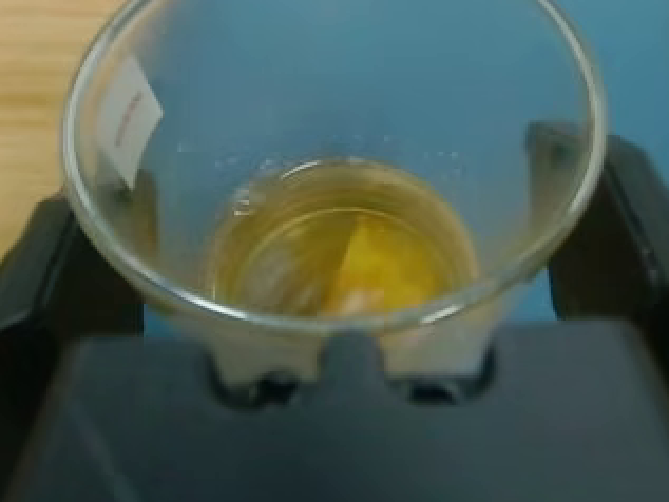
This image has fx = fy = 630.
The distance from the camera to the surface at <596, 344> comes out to six centimetres.
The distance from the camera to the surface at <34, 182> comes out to eighteen centimetres.
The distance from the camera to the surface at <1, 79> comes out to nineteen centimetres.
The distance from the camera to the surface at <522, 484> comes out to five centimetres.
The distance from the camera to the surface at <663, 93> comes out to seventeen centimetres.
